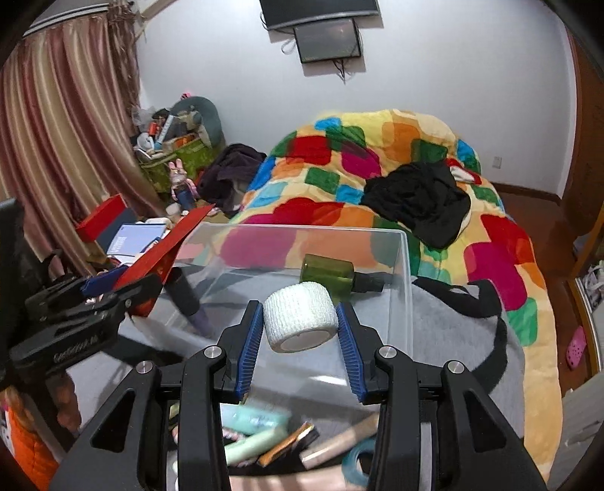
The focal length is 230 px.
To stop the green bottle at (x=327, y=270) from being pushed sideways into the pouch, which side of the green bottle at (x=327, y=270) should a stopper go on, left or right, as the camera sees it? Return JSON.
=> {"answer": "left"}
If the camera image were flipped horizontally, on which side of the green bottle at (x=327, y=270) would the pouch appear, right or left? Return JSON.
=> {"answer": "right"}
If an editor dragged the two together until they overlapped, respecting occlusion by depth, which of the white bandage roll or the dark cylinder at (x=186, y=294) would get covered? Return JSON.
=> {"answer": "the dark cylinder"}
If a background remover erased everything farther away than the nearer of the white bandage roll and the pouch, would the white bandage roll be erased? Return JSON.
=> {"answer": "no"}
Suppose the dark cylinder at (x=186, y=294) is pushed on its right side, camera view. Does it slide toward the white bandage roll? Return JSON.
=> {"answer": "no"}
